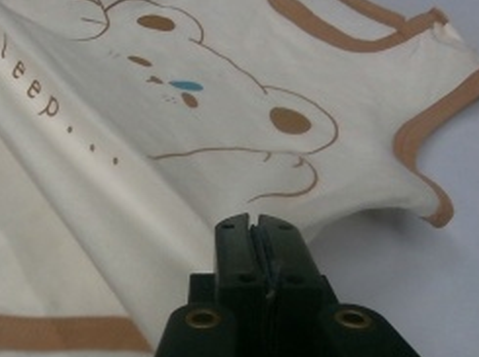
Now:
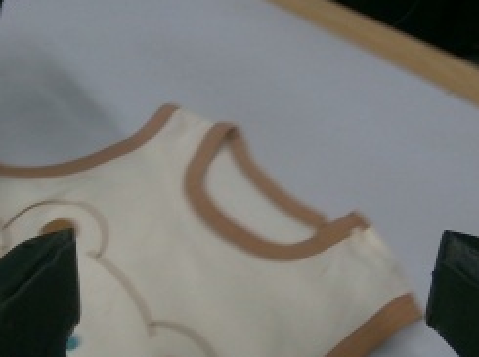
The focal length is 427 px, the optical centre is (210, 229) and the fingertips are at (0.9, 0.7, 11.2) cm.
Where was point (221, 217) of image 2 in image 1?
[307, 20]
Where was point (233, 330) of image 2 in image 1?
[335, 97]
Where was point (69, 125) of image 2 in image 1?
out of view
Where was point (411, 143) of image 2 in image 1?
out of view
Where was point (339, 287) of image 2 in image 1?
[424, 68]
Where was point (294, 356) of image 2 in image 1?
[394, 112]
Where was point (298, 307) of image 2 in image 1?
[389, 83]
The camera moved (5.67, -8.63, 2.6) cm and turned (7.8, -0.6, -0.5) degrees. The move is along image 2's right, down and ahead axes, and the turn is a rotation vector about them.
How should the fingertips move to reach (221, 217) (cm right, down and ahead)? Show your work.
Match in image 1: (307, 20)
Lens distortion: small
Corrected for the turn = (307, 20) rotated by (-7.8, 0.6, 0.5) degrees = (308, 88)
Disparity in y = 88 - 217 = -129 px
Pixels from centre = 88 - 229 = -141 px
Depth = (focal length * move down - pixels from centre * move ahead) / disparity = (427 * (-8.63) - (-141) * 2.6) / (-129) = (-3685.01 - (-366.6)) / (-129) = -3318.41 / (-129) = 25.7 cm
Right of the camera = (x - centre x) * depth / focal length = (221 - 210) * 25.7 / 427 = 0.7 cm
Down from the camera = (y - centre y) * depth / focal length = (217 - 229) * 25.7 / 427 = -0.7 cm
Offset = (right, down, depth) - fingertips = (0.7, -0.7, 25.7) - (0.9, 0.7, 11.2) = (-0.2, -1.4, 14.5) cm
Between the fingers? no
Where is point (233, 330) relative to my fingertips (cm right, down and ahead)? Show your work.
Match in image 1: (335, 97)
Lens distortion: small
Corrected for the turn = (335, 97) rotated by (-7.8, 0.6, 0.5) degrees = (337, 159)
Disparity in y = 159 - 330 = -171 px
Pixels from centre = 159 - 229 = -70 px
Depth = (focal length * move down - pixels from centre * move ahead) / disparity = (427 * (-8.63) - (-70) * 2.6) / (-171) = (-3685.01 - (-182)) / (-171) = -3503.01 / (-171) = 20.5 cm
Right of the camera = (x - centre x) * depth / focal length = (233 - 210) * 20.5 / 427 = 1.1 cm
Down from the camera = (y - centre y) * depth / focal length = (330 - 229) * 20.5 / 427 = 4.8 cm
Offset = (right, down, depth) - fingertips = (1.1, 4.8, 20.5) - (0.9, 0.7, 11.2) = (0.2, 4.1, 9.3) cm
Between the fingers? no
